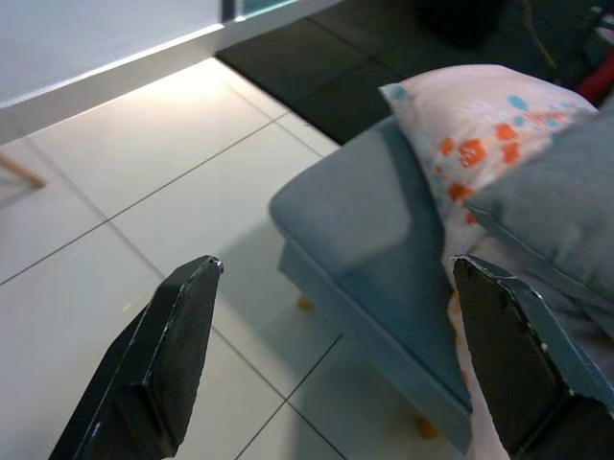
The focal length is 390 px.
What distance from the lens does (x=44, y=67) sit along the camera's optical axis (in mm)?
919

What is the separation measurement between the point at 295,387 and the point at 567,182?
636 mm

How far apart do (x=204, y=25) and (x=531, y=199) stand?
3.915 ft

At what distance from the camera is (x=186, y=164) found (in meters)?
1.028

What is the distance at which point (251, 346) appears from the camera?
0.813 metres

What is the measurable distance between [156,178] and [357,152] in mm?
582

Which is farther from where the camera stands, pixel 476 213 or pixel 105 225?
pixel 105 225

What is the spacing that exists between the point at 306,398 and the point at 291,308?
19.0 centimetres

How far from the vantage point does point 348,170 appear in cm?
60.5

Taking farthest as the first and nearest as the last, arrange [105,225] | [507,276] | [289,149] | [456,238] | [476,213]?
[289,149]
[105,225]
[456,238]
[476,213]
[507,276]

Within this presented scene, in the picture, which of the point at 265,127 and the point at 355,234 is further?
the point at 265,127

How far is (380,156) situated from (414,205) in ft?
0.337

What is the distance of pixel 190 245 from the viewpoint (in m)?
0.904

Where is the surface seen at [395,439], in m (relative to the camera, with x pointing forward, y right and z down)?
(0.780, 0.168, 0.423)

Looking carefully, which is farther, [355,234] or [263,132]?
[263,132]

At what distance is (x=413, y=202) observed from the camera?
579 mm

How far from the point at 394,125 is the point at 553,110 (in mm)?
232

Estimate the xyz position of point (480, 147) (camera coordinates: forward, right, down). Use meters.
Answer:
(0.480, 0.206, -0.099)

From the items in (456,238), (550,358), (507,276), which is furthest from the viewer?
(456,238)

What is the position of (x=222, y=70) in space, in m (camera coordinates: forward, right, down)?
(1.277, -0.291, -0.512)

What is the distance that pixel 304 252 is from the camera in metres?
0.566

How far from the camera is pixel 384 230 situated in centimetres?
55.0

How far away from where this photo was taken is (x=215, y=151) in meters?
1.073
